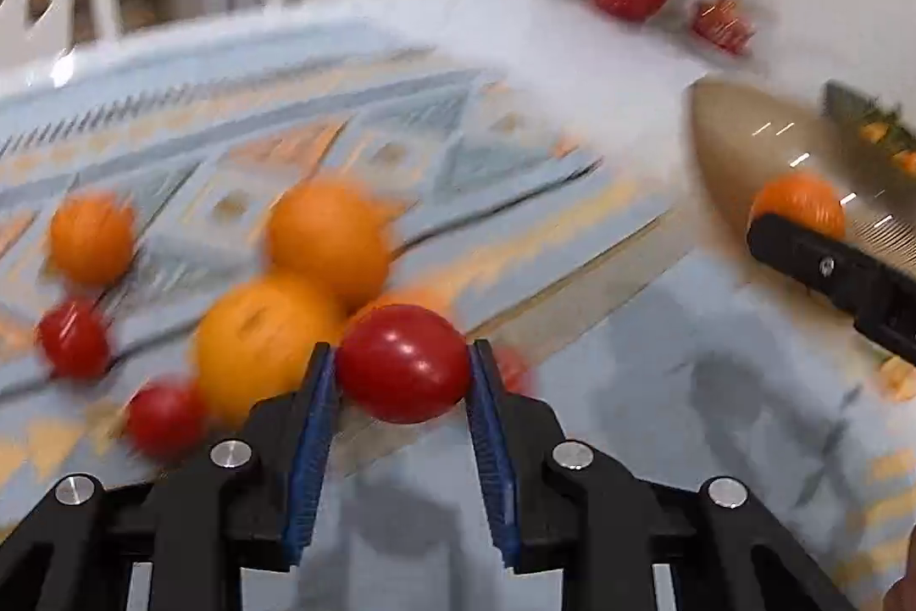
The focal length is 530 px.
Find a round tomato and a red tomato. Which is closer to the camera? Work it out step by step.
Round tomato: pixel (165, 418), depth ~ 15.9 cm
Red tomato: pixel (400, 360), depth ~ 10.8 cm
Compare the depths: 10.8 < 15.9
Answer: red tomato
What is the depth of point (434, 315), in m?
0.12
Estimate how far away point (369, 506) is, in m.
0.17
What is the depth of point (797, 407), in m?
0.20
